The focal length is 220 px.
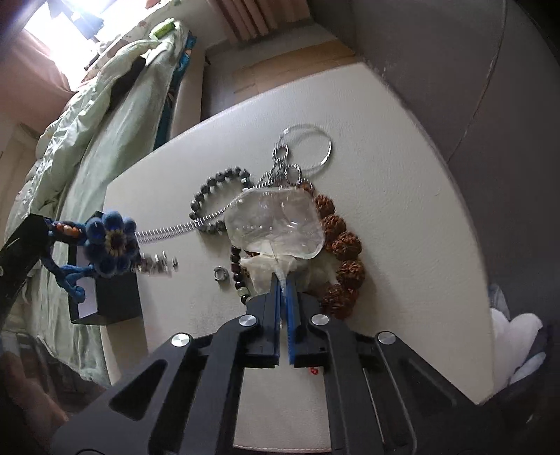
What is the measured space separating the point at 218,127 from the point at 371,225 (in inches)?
7.83

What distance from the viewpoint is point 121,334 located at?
7.39 inches

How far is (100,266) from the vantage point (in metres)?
0.094

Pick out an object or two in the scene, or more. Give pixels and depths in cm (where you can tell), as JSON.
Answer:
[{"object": "small metal ring", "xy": [221, 273]}, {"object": "clear plastic bag", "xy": [277, 224]}, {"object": "silver spring-like chain", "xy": [175, 229]}, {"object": "black box", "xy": [105, 301], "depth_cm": 14.8}, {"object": "blue flower ornament", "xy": [112, 245], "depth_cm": 9.8}]

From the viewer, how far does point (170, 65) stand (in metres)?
0.606

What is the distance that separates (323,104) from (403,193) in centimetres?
12.0

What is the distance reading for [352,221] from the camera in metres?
0.150

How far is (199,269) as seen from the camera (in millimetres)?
180

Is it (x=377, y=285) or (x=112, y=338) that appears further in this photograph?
(x=112, y=338)

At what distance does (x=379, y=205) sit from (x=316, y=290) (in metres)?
0.076

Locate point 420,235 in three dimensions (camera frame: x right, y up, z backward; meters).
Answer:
(0.099, -0.007, -0.129)

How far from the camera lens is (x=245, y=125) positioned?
0.215m

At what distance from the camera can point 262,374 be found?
0.134m

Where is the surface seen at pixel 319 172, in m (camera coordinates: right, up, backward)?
(0.032, 0.043, -0.171)

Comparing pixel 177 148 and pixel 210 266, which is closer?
pixel 210 266

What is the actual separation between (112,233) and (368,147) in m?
0.196

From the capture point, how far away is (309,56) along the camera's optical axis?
0.886 meters
